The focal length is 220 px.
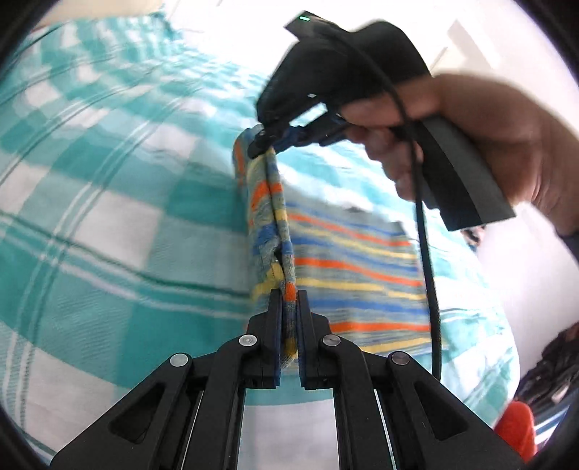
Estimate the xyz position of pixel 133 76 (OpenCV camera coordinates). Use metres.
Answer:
(-0.374, -0.399, 0.335)

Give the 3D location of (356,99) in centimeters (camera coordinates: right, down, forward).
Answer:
(4.0, -7.9, 10.4)

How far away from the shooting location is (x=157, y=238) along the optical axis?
165mm

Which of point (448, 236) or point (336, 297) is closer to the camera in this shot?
point (336, 297)

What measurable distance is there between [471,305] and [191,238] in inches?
21.79

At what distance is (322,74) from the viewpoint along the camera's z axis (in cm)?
10.4

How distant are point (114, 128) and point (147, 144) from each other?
0.069 meters

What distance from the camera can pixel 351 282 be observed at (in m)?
0.240

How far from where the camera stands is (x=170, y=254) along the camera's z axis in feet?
0.533

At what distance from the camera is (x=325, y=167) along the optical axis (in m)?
0.425

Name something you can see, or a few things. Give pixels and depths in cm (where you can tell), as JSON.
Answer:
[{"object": "small striped knit garment", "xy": [355, 268], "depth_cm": 26.0}, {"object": "black cable", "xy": [427, 253]}]

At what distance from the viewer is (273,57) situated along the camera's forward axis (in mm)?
1451

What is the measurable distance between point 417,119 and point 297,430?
208 millimetres

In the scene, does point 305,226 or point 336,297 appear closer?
point 336,297

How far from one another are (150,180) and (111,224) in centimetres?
7.1

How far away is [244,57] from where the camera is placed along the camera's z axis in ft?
4.673

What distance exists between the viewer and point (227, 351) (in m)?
0.068

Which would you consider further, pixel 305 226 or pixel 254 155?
pixel 305 226
